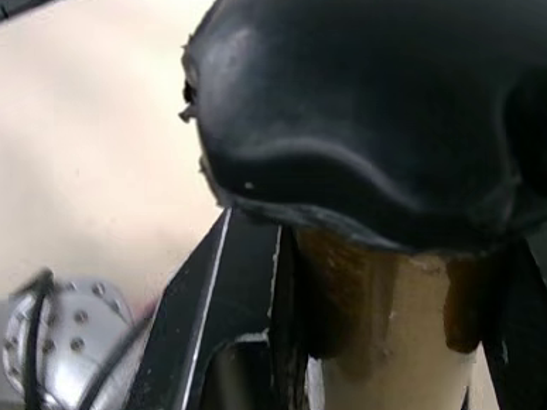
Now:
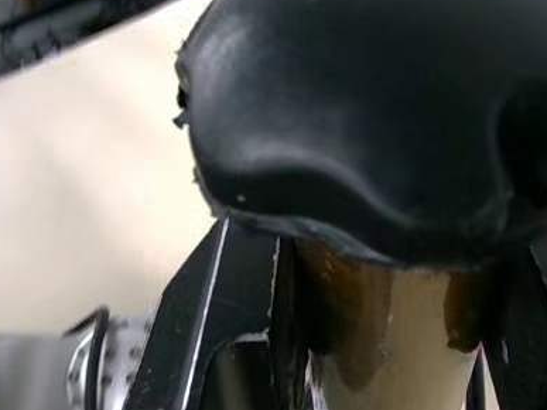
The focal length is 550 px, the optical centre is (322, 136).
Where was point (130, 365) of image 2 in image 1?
[76, 330]
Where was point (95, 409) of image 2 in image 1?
[35, 378]
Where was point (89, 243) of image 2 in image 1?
[38, 215]
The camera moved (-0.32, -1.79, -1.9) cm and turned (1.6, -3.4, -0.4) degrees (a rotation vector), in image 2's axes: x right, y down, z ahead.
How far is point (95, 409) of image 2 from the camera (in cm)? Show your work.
Same point in image 1: (35, 378)
Lens distortion: small
Corrected for the turn = (35, 378) rotated by (-1.6, 3.4, 0.4) degrees = (70, 387)
Parallax in x = 70 − 95 = -25 px
Pixels from centre = 70 − 322 = -252 px
Depth = (focal length × move right − pixels from centre × move ahead) / parallax = (550 × (-0.32) − (-252) × (-1.9)) / (-25) = (-176 − 478.8) / (-25) = -654.8 / (-25) = 26.2 cm
